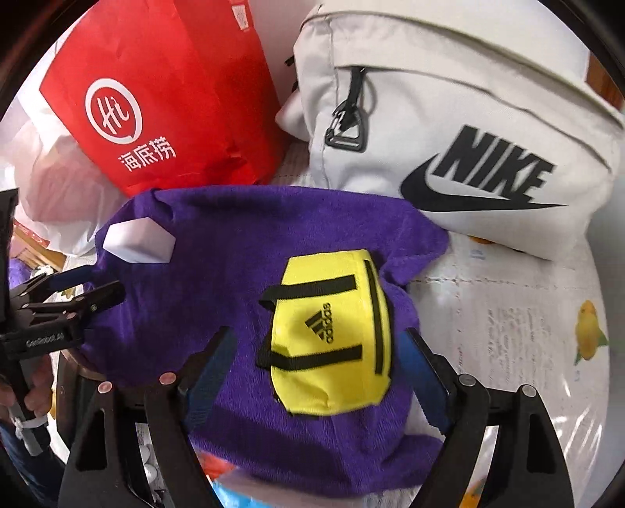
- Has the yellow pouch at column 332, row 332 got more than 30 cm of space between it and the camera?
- No
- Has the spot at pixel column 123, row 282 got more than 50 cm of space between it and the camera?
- No
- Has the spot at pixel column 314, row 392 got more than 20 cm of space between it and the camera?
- No
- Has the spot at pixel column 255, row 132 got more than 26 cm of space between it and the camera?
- No
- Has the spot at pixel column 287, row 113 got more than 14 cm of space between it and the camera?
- Yes
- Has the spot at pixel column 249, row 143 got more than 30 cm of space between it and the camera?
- No
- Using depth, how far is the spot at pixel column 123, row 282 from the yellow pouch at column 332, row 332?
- 25.6 cm
